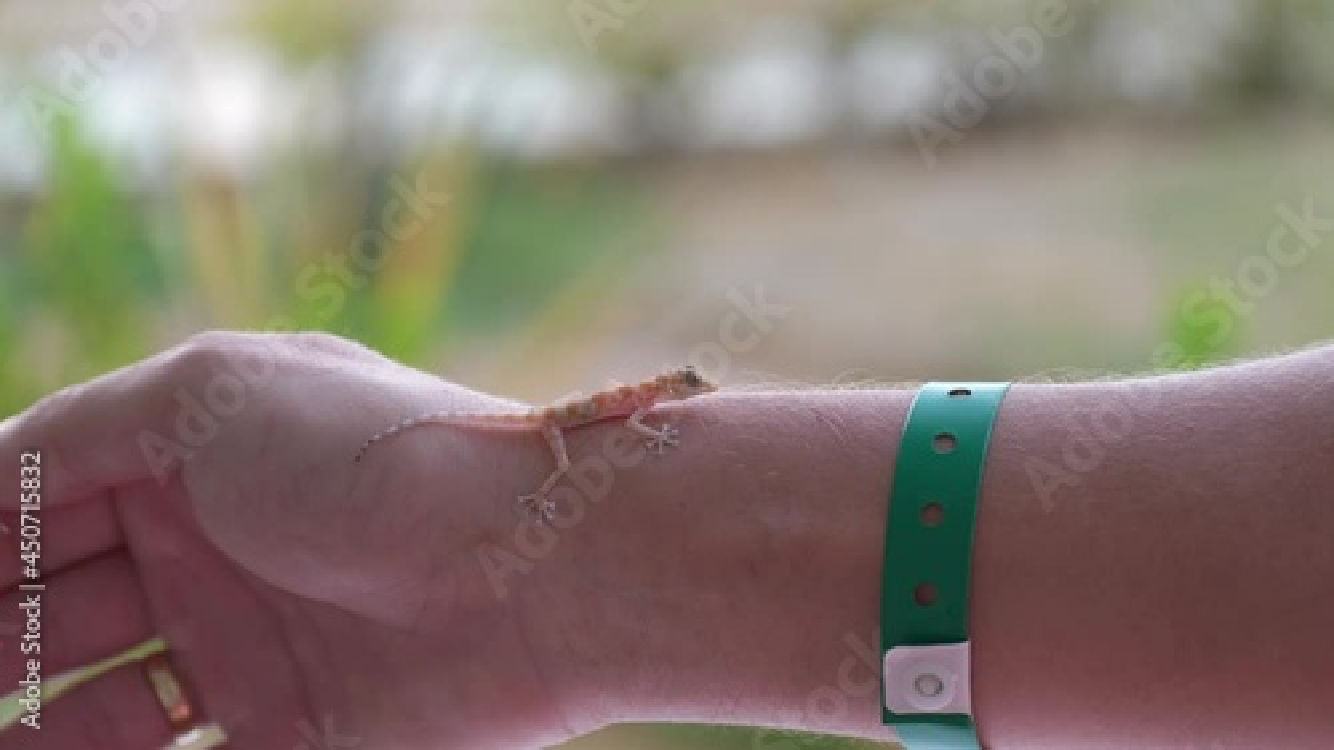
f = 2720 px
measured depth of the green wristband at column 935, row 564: 48.9 centimetres
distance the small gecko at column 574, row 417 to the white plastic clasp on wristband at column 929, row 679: 10.3 centimetres
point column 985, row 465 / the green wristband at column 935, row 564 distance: 2.0 centimetres
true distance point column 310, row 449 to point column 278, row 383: 1.7 centimetres
